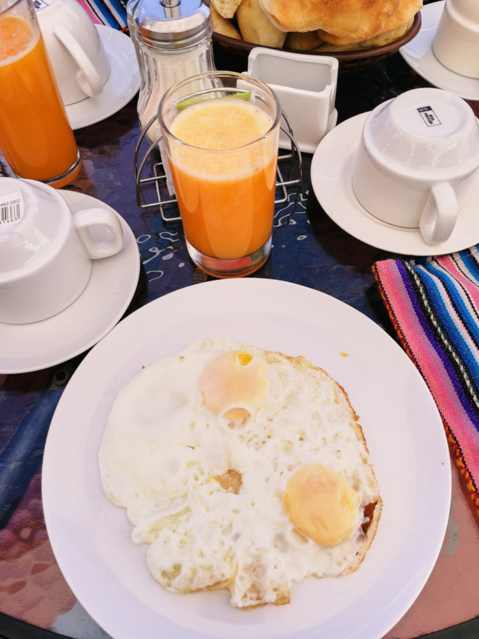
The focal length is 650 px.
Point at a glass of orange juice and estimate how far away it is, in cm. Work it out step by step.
Location: (223, 167)
Endpoints: (214, 71), (233, 276)
Span in the image = √((233 - 214)² + (276 - 71)²) = 206 px
Actual span ≈ 11.5 cm
Depth = focal length × actual span / span in the image = 650 × 11.5 / 206 = 36.3 cm
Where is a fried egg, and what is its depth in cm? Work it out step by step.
Location: (241, 471)
Endpoints: (116, 397), (367, 548)
Span in the image = √((367 - 116)² + (548 - 397)²) = 293 px
Actual span ≈ 14.5 cm
Depth = focal length × actual span / span in the image = 650 × 14.5 / 293 = 32.2 cm
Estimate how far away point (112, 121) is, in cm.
46.2
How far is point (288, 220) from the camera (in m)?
0.42
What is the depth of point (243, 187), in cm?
34.9
